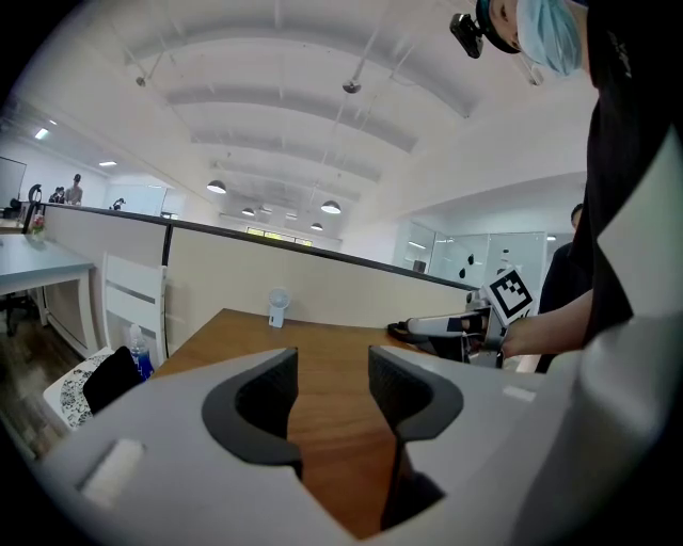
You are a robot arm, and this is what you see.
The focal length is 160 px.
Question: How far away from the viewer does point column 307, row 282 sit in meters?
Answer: 0.58 meters.

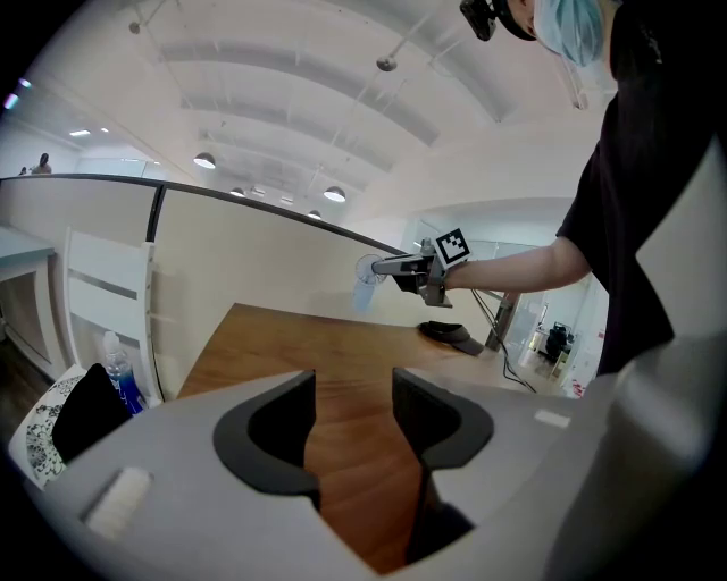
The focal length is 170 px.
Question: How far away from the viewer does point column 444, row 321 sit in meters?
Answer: 0.79 meters.

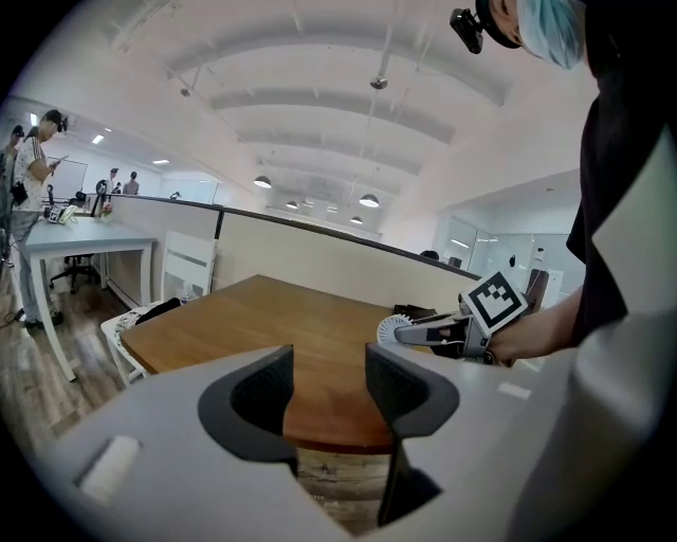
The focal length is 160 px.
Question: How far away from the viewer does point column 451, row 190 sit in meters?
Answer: 2.43 meters.

